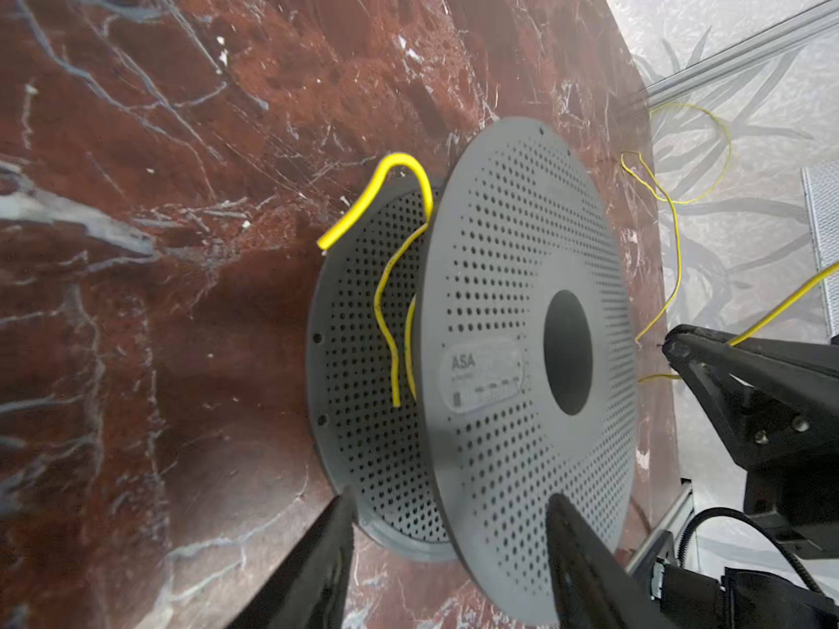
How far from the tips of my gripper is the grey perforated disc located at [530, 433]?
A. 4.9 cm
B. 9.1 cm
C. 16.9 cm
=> A. 4.9 cm
